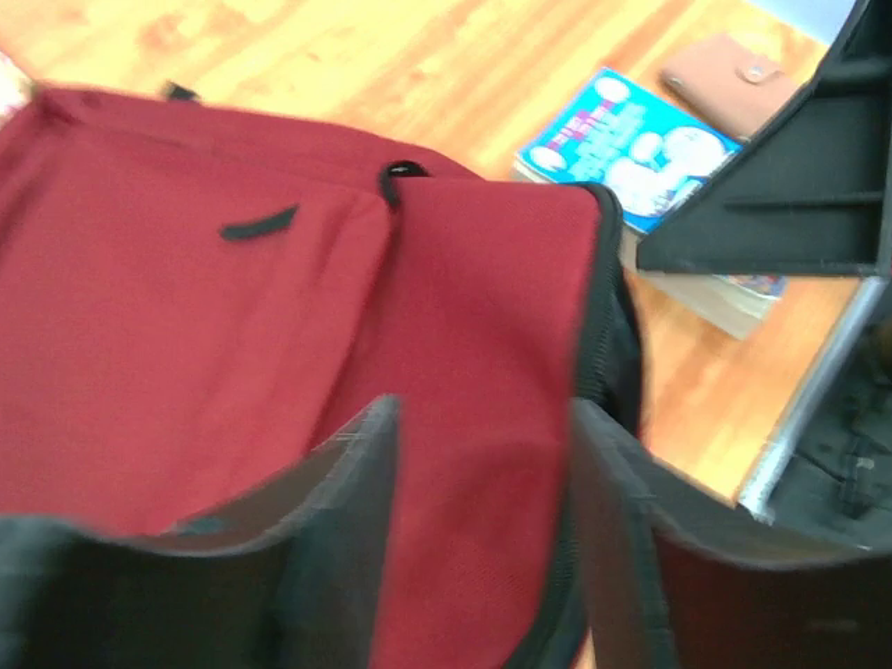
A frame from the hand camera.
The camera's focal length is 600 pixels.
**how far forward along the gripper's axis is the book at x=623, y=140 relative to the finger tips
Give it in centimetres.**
About 31.0 centimetres along the axis.

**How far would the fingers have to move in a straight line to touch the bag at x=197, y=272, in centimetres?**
Roughly 25.7 centimetres.

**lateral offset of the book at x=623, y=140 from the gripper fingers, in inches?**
3.9 inches to the right, approximately.

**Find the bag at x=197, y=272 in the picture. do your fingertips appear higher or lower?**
In the picture, the fingertips appear lower than the bag at x=197, y=272.

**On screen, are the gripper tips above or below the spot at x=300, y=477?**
In the picture, the gripper tips are above the spot at x=300, y=477.

